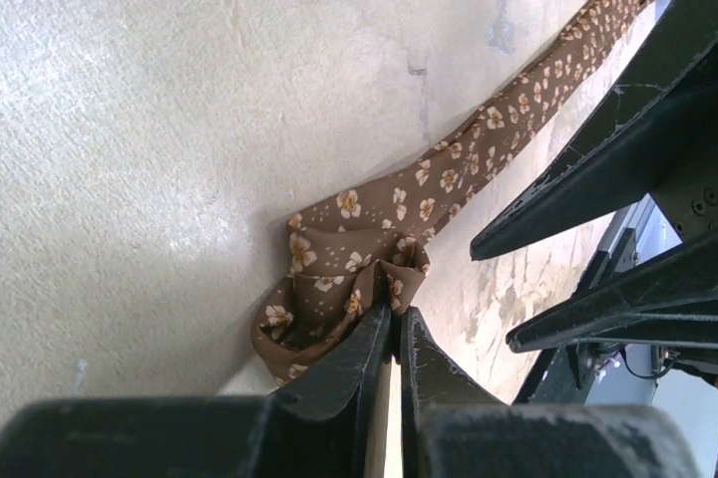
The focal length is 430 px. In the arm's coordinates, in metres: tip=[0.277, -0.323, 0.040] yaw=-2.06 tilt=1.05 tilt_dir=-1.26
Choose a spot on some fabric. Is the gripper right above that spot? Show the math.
Fabric: at (361, 234)
Spot straight below the gripper: (335, 293)
Gap right in the picture ≈ -0.004 m
Gap up in the picture ≈ 0.026 m
Picture right, in the arm's axes = (cos(yaw), sin(yaw)) = (cos(-2.06), sin(-2.06)) = (-0.470, -0.883)
Picture up, in the arm's axes = (-sin(yaw), cos(yaw)) = (0.883, -0.470)
Move = gap right × picture right + gap up × picture up = -0.004 × (-0.470, -0.883) + 0.026 × (0.883, -0.470) = (0.025, -0.009) m
Target = tip + move = (0.277, -0.323) + (0.025, -0.009) = (0.302, -0.332) m
Distance to move = √(0.025² + (-0.009)²) = 0.027 m
Lined up (within 0.02 m)? 0.027 ≥ 0.02, so no
